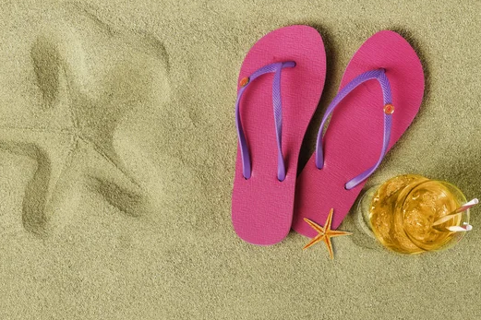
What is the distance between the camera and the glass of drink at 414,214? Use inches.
It's roughly 30.5 in from the lens.

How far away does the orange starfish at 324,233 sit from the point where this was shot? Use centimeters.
I'd say 83.9 cm.

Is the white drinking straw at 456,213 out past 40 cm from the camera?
Yes

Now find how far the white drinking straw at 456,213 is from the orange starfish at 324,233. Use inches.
Just about 6.2 in.

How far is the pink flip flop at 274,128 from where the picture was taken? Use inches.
Approximately 33.6 in.

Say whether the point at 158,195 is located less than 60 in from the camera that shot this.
Yes

